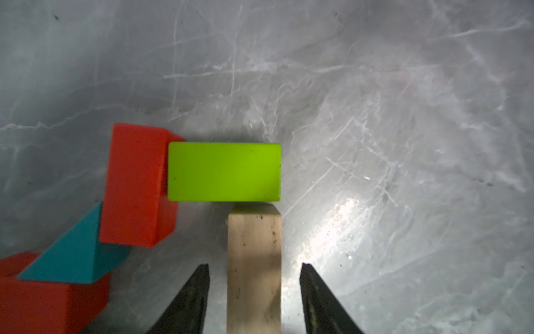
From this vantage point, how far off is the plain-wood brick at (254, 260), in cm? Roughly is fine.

9 cm

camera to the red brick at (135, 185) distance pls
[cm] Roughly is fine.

10 cm

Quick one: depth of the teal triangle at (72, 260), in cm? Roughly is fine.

10 cm

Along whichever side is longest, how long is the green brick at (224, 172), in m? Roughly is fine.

0.06 m

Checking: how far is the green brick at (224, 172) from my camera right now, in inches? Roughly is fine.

4 in

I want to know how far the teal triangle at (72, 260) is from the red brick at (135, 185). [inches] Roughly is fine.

2 in

